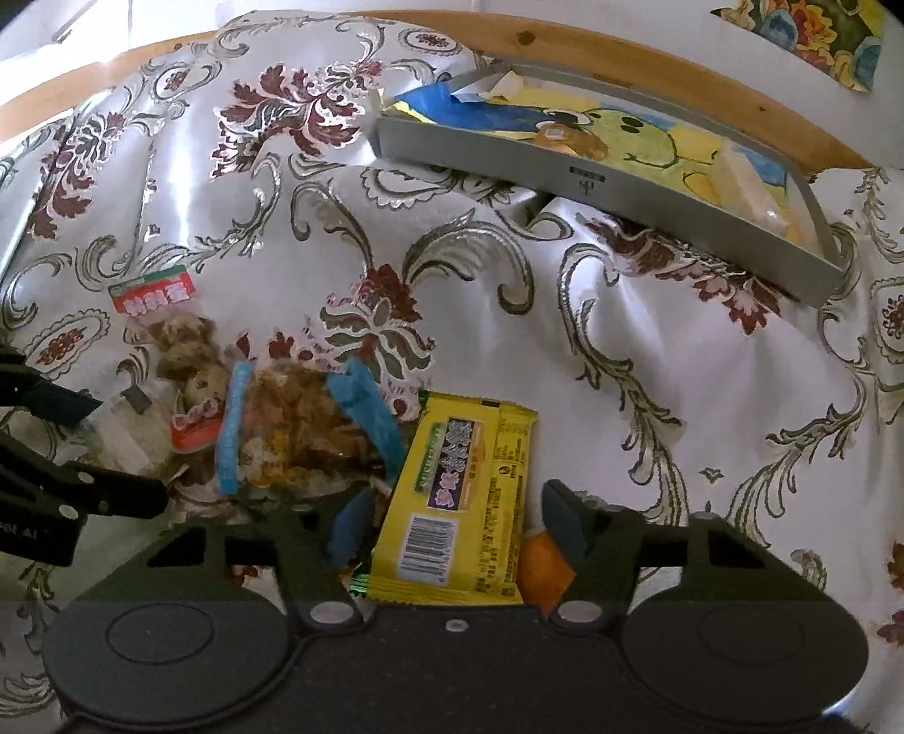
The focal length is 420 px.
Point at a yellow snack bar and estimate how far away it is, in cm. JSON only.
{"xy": [450, 536], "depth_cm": 14.0}
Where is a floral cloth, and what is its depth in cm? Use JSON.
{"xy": [682, 388], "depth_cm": 18.1}
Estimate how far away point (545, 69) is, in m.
0.376
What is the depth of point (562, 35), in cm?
34.4
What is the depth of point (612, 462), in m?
0.194
